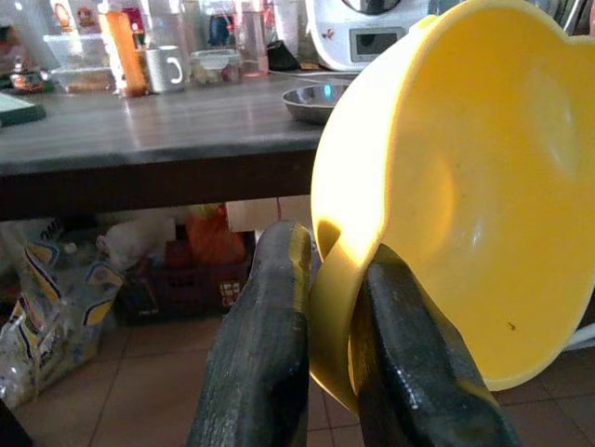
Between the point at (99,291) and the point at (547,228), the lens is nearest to the point at (547,228).
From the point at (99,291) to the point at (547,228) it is 44 inches.
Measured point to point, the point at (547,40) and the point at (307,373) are 5 inches apart.
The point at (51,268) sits 39 inches from the camera.
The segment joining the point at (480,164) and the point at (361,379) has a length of 5 inches.
